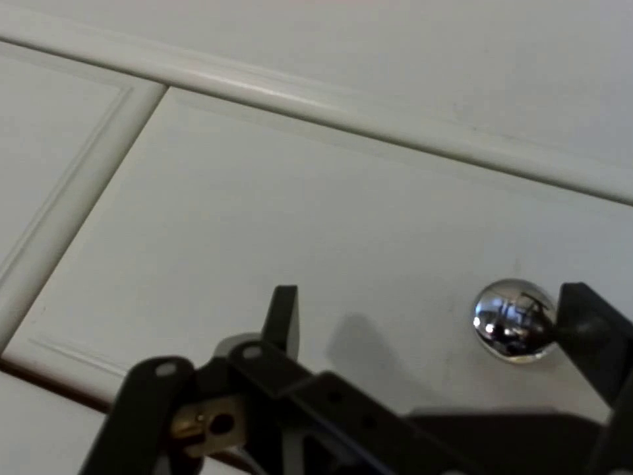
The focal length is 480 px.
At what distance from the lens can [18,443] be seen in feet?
0.570

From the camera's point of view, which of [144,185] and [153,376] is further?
[144,185]

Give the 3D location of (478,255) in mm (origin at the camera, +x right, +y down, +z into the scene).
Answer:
(66, 7, 196)

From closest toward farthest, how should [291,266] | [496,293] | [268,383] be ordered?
[268,383], [496,293], [291,266]

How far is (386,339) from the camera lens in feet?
0.609

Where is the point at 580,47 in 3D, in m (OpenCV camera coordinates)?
(0.129, -0.093, 0.231)

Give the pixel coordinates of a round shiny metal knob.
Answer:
(513, 320)

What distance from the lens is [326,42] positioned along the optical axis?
9.70 inches

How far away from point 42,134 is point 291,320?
18.0cm

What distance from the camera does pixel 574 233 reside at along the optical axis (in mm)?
195

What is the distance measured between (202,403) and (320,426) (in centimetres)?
3.7

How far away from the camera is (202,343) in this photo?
0.630 feet

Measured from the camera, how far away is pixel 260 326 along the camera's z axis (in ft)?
0.632

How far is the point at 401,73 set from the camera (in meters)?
0.235

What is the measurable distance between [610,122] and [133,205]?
218 mm

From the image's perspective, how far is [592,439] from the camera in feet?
0.279

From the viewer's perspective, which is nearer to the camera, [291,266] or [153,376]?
[153,376]

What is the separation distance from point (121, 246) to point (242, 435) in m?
0.126
